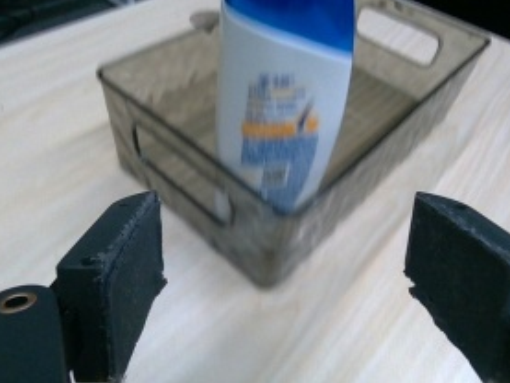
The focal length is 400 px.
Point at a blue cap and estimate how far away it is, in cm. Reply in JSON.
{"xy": [295, 0], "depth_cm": 13.4}
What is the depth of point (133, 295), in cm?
7.8
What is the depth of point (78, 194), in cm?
27.0
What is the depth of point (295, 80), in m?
0.16
